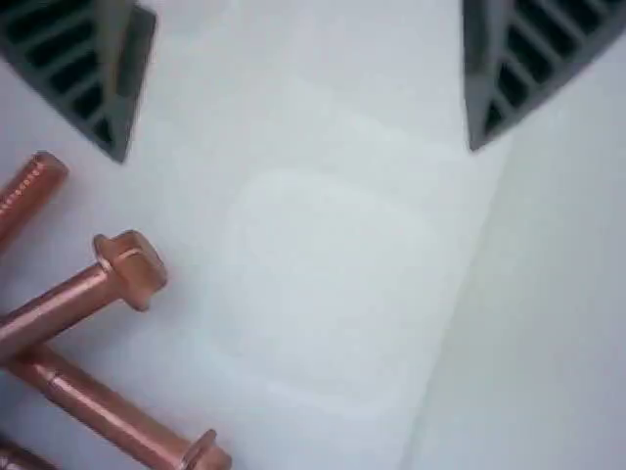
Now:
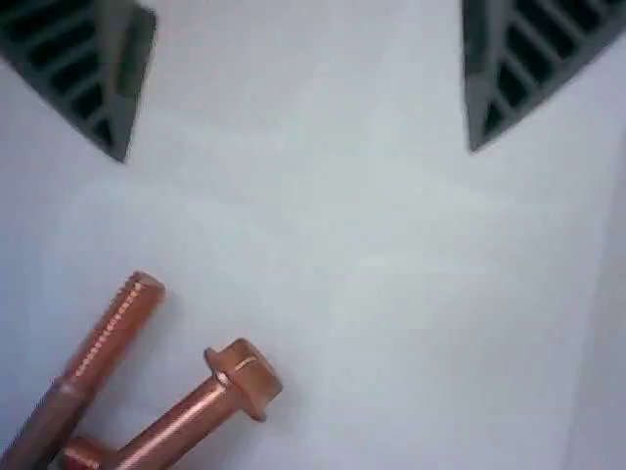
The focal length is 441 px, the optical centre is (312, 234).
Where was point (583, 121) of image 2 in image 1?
out of view
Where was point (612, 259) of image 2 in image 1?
out of view
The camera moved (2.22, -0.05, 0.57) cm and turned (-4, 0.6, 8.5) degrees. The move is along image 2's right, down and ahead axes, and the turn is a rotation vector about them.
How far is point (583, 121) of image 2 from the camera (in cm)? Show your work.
In image 1: out of view, so can't triangulate
Estimated depth ≈ 23.9 cm
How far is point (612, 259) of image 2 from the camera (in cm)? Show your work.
In image 1: out of view, so can't triangulate
Estimated depth ≈ 23.0 cm
